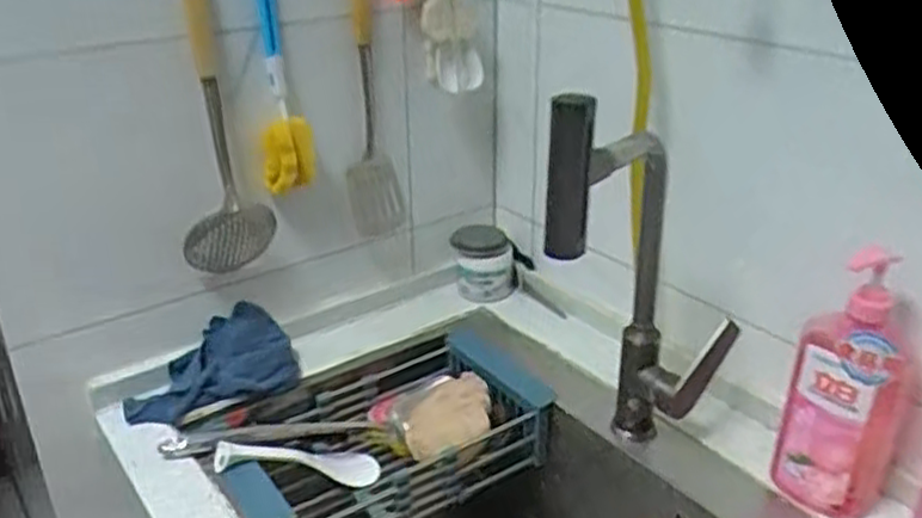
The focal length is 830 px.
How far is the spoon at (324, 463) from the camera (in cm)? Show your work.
Edge pixels: (213, 456), (381, 473)
Actual span across the view ≈ 19.4 cm
Apparent span = sqrt((381 - 213)^2 + (473 - 456)^2) = 169 px
Depth = focal length * actual span / apparent span = 830 * 19.4 / 169 = 95.3 cm
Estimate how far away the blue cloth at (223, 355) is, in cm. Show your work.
Edge pixels: (122, 406), (294, 349)
Actual span across the view ≈ 21.6 cm
Apparent span = sqrt((294 - 122)^2 + (406 - 349)^2) = 181 px
Depth = focal length * actual span / apparent span = 830 * 21.6 / 181 = 99.0 cm
